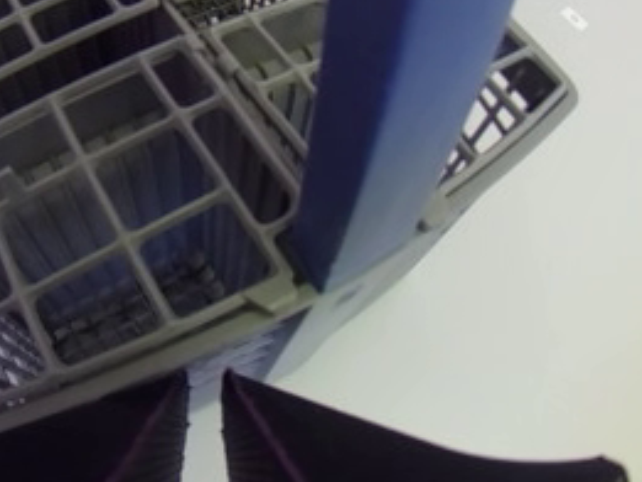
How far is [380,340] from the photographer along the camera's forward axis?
213mm

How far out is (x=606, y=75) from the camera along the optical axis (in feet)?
1.011

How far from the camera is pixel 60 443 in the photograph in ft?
0.187

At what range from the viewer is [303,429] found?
71 mm

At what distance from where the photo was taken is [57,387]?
0.082 meters

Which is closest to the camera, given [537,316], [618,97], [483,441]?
[483,441]

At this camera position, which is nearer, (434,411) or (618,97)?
(434,411)

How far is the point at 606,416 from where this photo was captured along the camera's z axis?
21.8cm

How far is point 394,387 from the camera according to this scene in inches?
8.14

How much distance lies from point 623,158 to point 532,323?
0.124 metres

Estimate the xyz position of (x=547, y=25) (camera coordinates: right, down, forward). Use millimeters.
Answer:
(148, -132, 315)

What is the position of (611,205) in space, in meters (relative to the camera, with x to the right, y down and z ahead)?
(0.153, -0.018, 0.265)

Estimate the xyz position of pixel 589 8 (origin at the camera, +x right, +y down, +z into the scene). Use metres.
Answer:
(0.194, -0.157, 0.336)

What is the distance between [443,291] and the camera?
0.744 ft

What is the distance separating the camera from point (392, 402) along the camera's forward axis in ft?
0.670

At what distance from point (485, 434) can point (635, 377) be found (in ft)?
0.287

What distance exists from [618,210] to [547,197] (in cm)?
4.8

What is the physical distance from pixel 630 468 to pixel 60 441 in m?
0.244

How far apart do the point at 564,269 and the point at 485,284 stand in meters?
0.045

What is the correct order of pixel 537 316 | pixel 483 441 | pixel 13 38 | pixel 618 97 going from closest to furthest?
1. pixel 13 38
2. pixel 483 441
3. pixel 537 316
4. pixel 618 97

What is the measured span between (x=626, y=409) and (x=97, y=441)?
0.785 feet

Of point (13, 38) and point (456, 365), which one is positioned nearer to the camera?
point (13, 38)
